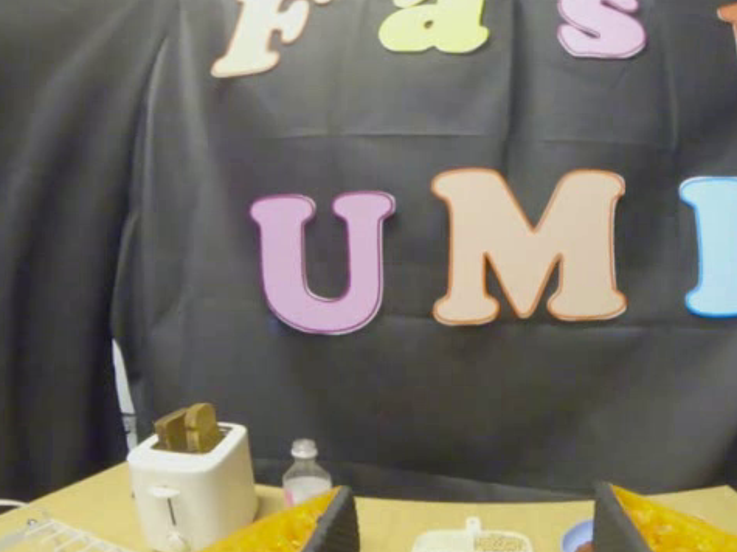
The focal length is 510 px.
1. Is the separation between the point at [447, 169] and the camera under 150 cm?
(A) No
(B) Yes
B
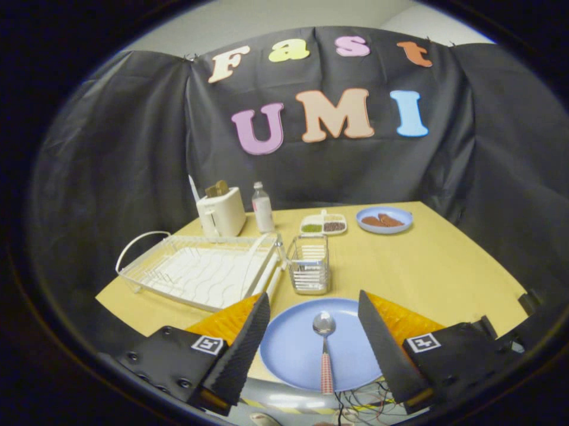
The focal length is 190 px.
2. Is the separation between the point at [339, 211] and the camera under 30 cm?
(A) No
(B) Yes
A
